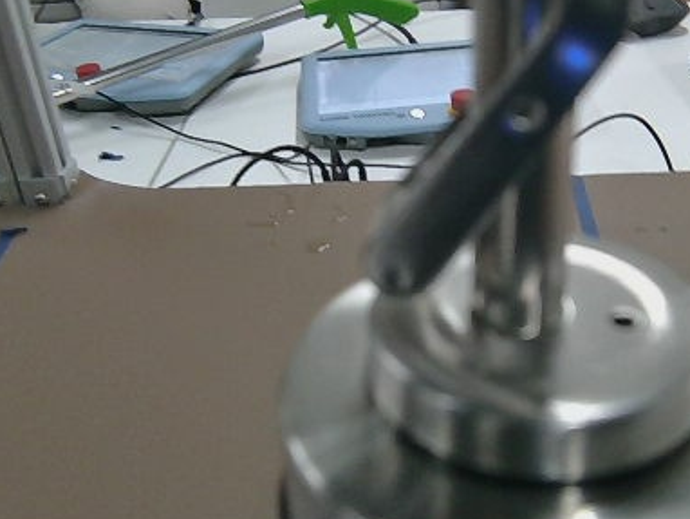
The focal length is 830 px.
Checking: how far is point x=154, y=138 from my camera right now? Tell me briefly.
Point x=154, y=138 has a depth from the camera of 95.2 centimeters.
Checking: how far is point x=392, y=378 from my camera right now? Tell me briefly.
Point x=392, y=378 has a depth from the camera of 18.9 centimeters.
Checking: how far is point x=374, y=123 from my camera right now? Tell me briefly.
Point x=374, y=123 has a depth from the camera of 87.6 centimeters.
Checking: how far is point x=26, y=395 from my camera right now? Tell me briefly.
Point x=26, y=395 has a depth from the camera of 46.9 centimeters.
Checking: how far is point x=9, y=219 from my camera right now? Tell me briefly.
Point x=9, y=219 has a depth from the camera of 61.2 centimeters.
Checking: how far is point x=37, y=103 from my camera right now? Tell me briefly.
Point x=37, y=103 has a depth from the camera of 58.1 centimeters.
